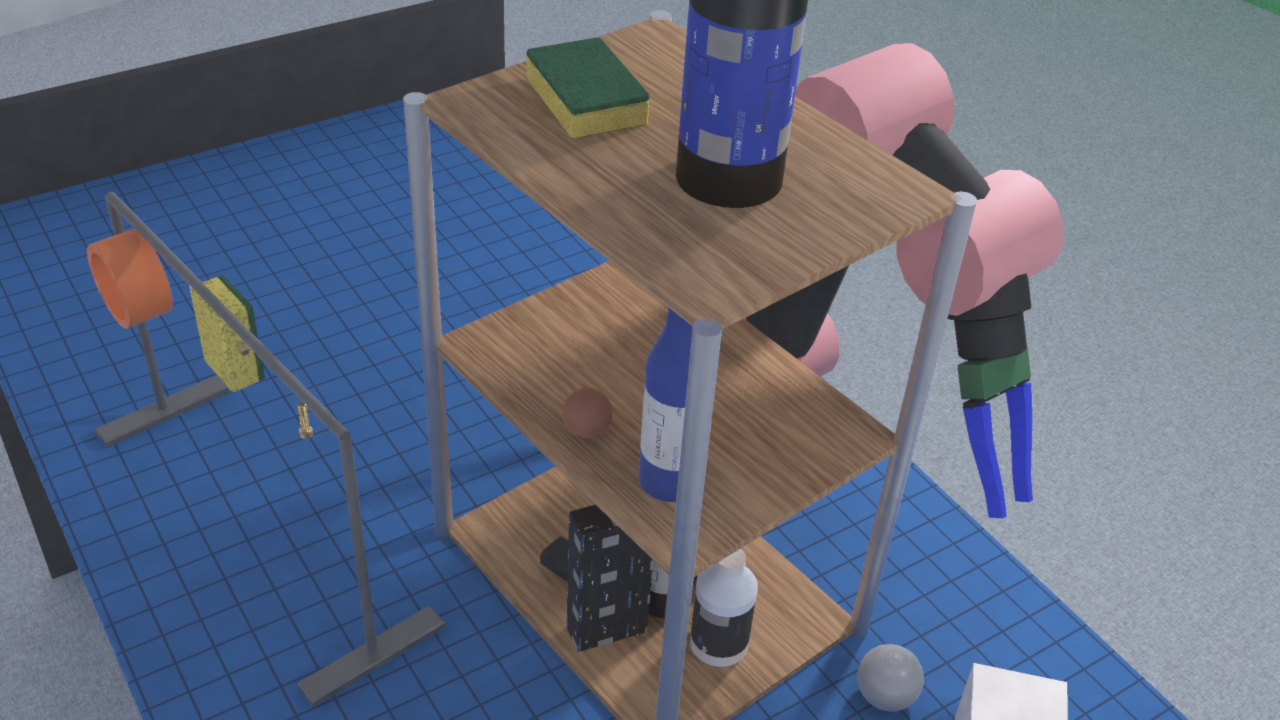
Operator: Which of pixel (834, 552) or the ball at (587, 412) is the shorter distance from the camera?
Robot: the ball at (587, 412)
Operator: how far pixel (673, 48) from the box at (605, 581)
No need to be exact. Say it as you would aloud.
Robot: fifty-two centimetres
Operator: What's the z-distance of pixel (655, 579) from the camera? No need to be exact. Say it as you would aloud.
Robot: one hundred forty-three centimetres
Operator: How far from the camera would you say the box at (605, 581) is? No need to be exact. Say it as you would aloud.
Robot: one hundred thirty-seven centimetres
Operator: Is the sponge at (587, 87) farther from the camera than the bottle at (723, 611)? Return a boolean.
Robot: false
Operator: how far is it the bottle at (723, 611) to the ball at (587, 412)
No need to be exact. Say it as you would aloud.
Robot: twenty-seven centimetres
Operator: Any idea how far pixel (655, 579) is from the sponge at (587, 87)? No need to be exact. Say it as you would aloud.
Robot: fifty-four centimetres
